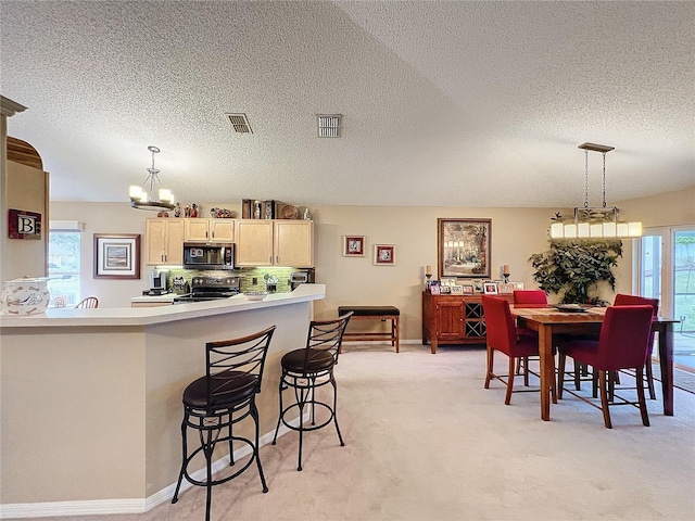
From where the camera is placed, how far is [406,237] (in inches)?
220

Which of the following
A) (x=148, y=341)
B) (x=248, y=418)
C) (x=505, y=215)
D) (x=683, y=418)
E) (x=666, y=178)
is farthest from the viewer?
(x=505, y=215)

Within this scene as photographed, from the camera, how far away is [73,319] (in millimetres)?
1719

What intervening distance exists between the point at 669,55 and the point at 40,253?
4911 millimetres

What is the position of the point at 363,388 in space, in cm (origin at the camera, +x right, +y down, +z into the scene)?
(18, 145, 354)

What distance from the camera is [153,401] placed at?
6.09ft

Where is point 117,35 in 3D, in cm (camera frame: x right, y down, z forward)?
(-172, -169, 234)

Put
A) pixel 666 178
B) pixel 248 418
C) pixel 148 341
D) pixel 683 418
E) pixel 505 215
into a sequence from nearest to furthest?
pixel 148 341 → pixel 248 418 → pixel 683 418 → pixel 666 178 → pixel 505 215

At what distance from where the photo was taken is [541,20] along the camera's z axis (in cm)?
208

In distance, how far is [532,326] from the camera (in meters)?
3.15

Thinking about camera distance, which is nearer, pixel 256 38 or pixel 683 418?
pixel 256 38

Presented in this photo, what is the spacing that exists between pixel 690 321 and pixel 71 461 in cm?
692

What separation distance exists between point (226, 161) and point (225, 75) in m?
1.59

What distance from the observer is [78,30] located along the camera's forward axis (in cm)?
232

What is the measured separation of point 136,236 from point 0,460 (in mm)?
4313

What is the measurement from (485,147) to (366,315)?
113 inches

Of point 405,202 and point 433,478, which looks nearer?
point 433,478

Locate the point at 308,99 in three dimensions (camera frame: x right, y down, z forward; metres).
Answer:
(-0.37, -1.54, 2.98)

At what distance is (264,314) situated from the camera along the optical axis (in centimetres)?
246

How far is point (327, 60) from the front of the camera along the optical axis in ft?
8.31

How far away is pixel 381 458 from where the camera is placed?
2262 mm

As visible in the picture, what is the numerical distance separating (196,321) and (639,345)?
3.68 meters

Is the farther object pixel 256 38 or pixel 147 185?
pixel 147 185
